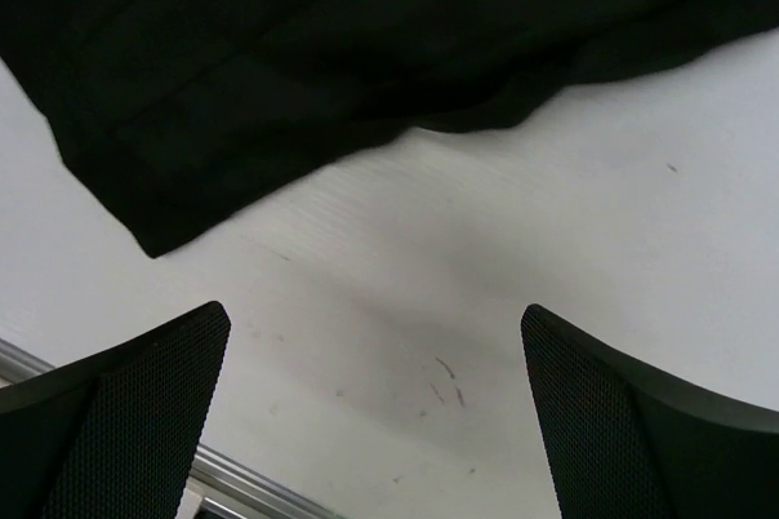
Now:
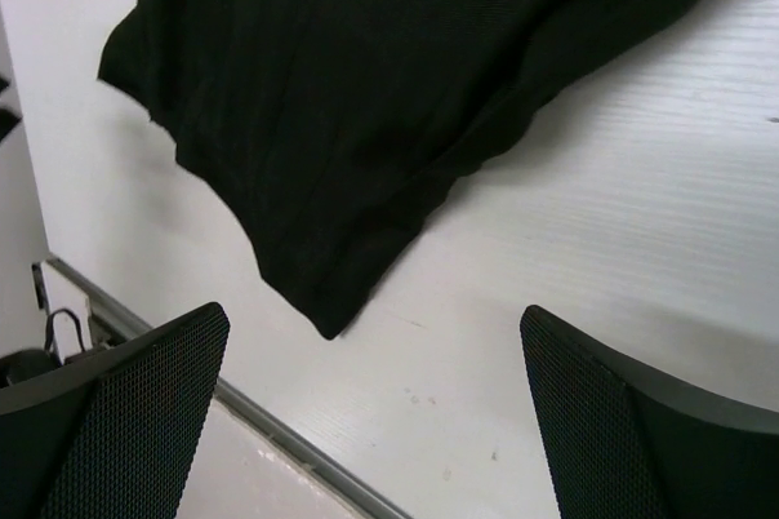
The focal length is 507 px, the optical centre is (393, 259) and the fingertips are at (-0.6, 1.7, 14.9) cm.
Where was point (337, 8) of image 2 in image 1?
out of view
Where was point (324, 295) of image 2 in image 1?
[170, 206]
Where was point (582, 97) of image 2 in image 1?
[562, 102]
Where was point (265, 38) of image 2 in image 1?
out of view
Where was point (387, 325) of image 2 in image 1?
[241, 253]
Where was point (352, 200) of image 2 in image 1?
[263, 108]
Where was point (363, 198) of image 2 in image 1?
[281, 110]
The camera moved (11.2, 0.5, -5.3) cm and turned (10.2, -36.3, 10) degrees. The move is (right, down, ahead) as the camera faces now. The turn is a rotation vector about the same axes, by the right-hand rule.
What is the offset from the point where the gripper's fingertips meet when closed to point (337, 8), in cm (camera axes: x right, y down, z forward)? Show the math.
Same point in image 1: out of view, so can't triangulate
Depth ≈ 25.2 cm
Right of the camera = (x - centre x) · depth / focal length = (337 - 393) · 25.2 / 507 = -2.8 cm
Down from the camera = (y - centre y) · depth / focal length = (8 - 259) · 25.2 / 507 = -12.5 cm
From the fingertips = (right, down, depth) - fingertips = (-2.8, -12.5, 25.2) - (-0.6, 1.7, 14.9) = (-2.2, -14.2, 10.3) cm
Between the fingers? no
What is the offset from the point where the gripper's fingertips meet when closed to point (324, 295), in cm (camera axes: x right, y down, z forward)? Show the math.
Same point in image 1: (170, 206)
Lens distortion: small
Corrected for the turn = (170, 206) rotated by (-10.2, 36.3, -10) degrees = (508, 309)
Parallax in x = 508 - 324 = 184 px
Pixels from centre = 508 - 393 = 115 px
Depth = (focal length · move right - pixels from centre · move ahead) / parallax = (507 · 11.2 - 115 · (-5.3)) / 184 = (5678.4 - (-609.5)) / 184 = 6287.9 / 184 = 34.2 cm
Right of the camera = (x - centre x) · depth / focal length = (324 - 393) · 34.2 / 507 = -4.7 cm
Down from the camera = (y - centre y) · depth / focal length = (295 - 259) · 34.2 / 507 = 2.4 cm
From the fingertips = (right, down, depth) - fingertips = (-4.7, 2.4, 34.2) - (-0.6, 1.7, 14.9) = (-4.1, 0.7, 19.3) cm
Between the fingers? no
